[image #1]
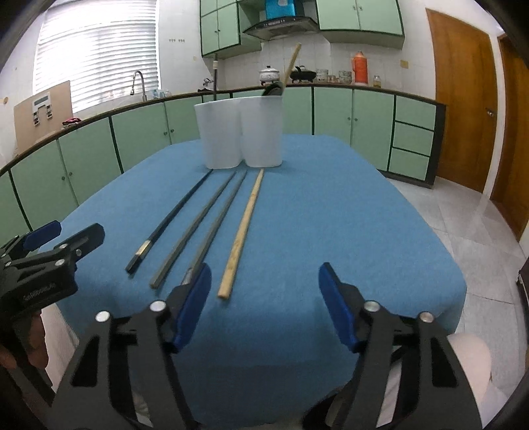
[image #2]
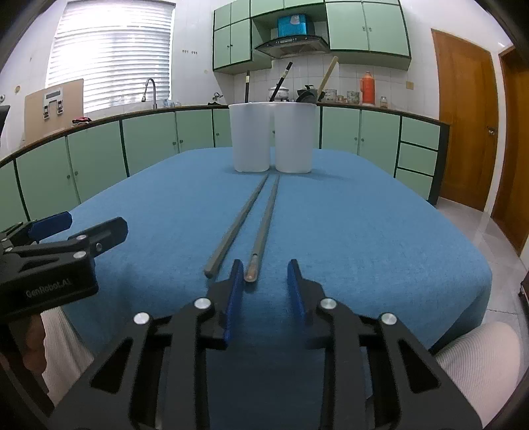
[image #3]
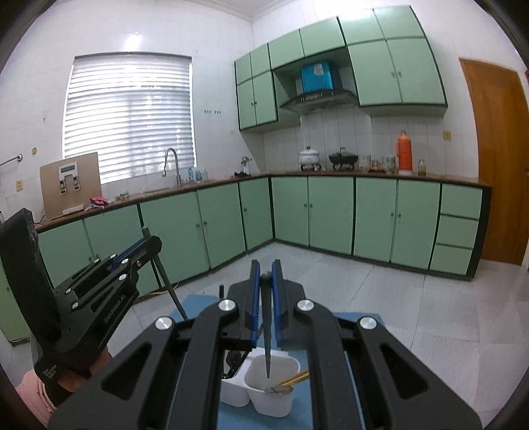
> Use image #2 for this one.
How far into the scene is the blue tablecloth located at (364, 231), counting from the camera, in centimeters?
Looks like 17.2 cm.
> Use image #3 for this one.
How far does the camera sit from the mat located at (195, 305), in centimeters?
I'd estimate 54.3 cm.
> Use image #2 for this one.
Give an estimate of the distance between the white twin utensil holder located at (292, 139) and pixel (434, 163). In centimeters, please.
About 165.4 cm.
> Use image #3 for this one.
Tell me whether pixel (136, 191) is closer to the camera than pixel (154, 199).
No.
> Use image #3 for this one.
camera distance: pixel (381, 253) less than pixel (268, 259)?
Yes.
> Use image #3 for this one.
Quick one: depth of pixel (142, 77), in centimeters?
The camera is 138.8 cm from pixel (142, 77).
